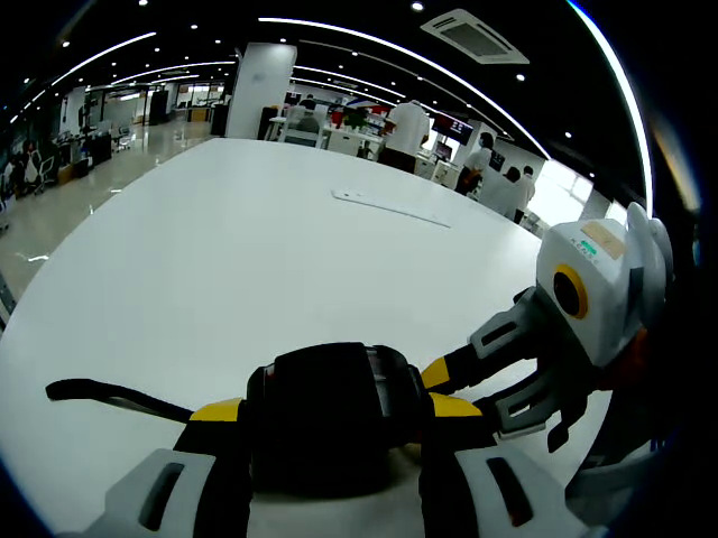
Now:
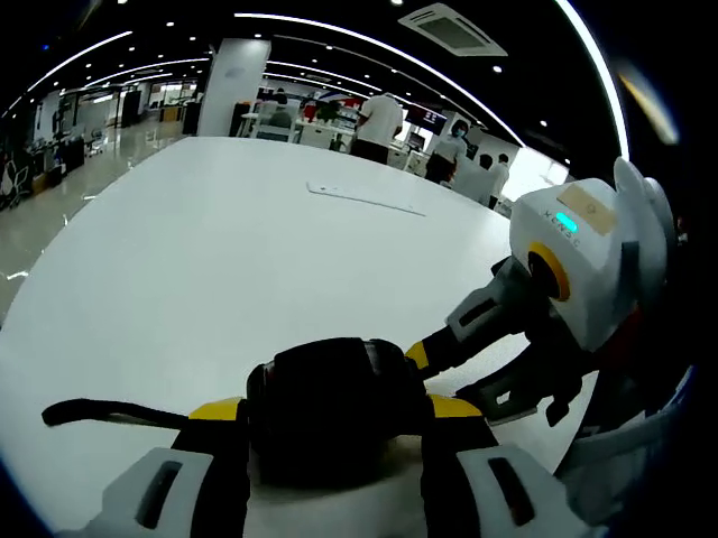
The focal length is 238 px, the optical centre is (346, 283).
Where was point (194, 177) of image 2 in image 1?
[219, 178]
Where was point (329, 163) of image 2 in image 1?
[355, 170]
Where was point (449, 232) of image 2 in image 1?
[473, 244]
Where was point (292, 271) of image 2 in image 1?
[310, 276]
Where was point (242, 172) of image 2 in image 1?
[268, 175]
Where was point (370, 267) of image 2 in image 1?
[390, 276]
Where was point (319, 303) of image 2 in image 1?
[335, 309]
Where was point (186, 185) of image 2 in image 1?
[211, 185]
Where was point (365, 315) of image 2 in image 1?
[381, 325]
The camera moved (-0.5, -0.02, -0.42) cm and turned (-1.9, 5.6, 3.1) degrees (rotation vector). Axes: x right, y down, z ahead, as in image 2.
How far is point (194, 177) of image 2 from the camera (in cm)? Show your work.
In image 1: (219, 178)
Lens distortion: too large to triangulate
Depth ≈ 36.7 cm
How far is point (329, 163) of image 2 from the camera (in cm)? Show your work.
In image 1: (355, 170)
Lens distortion: too large to triangulate
Depth ≈ 65.2 cm
